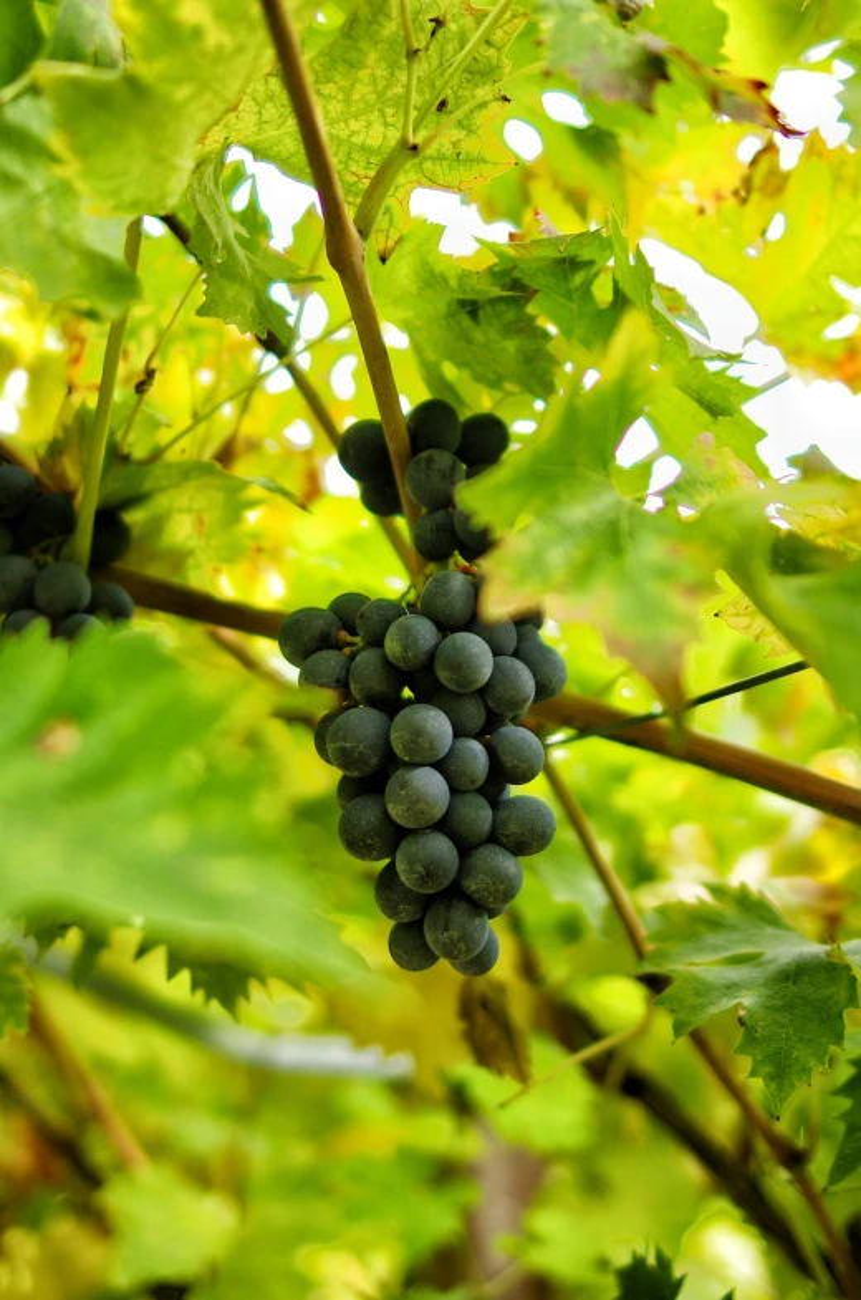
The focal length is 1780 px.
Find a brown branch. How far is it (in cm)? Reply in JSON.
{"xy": [312, 404], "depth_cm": 60.6}
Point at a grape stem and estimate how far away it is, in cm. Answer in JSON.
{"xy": [101, 423], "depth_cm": 52.0}
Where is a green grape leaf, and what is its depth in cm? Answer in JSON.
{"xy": [593, 522], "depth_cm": 43.4}
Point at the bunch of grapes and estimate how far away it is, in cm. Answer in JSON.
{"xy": [431, 755], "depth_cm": 45.8}
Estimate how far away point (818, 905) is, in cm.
76.1
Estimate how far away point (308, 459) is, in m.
0.738
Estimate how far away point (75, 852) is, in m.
0.340
